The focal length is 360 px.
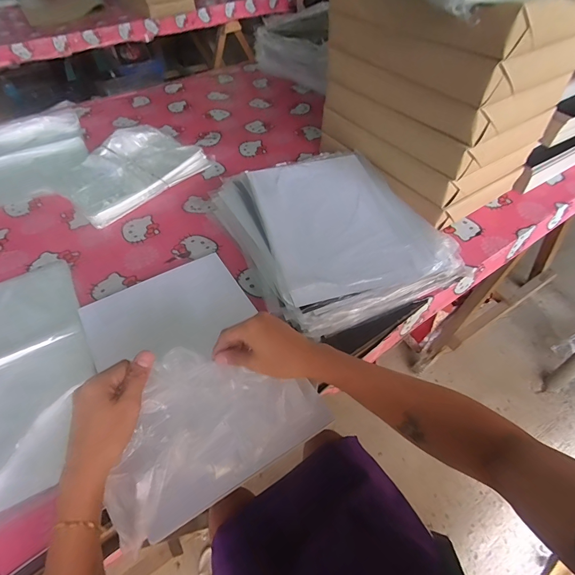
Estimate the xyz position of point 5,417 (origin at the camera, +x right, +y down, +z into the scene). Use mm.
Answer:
(-389, 179, 491)

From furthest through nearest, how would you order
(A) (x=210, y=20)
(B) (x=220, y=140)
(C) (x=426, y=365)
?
1. (A) (x=210, y=20)
2. (C) (x=426, y=365)
3. (B) (x=220, y=140)

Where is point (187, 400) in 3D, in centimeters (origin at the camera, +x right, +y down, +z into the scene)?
(-11.5, 13.0, 41.0)

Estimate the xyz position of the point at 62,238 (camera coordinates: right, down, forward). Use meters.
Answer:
(-0.473, -0.103, 0.747)

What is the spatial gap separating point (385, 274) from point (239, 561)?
1.664 ft

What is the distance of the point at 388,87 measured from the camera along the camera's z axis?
0.686 metres

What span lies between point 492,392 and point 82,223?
1.550m

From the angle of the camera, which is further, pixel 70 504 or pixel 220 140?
pixel 220 140

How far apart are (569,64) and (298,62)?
2.701 ft

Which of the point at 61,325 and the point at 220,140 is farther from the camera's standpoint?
the point at 220,140

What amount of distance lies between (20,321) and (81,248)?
18.5cm

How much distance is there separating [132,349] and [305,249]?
32.6 centimetres

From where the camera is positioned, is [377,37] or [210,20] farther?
[210,20]

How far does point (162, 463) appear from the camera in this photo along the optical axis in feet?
1.226

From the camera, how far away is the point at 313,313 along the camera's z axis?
542 millimetres

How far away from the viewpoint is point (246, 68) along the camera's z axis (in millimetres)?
1435

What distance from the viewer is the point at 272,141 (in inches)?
39.84

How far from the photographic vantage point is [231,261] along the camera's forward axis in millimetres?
695

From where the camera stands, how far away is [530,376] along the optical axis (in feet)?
4.998

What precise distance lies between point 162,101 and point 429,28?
934mm

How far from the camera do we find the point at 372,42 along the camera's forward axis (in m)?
0.671

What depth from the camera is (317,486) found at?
59.9 cm

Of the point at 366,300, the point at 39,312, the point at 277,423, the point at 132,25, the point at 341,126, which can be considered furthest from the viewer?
the point at 132,25
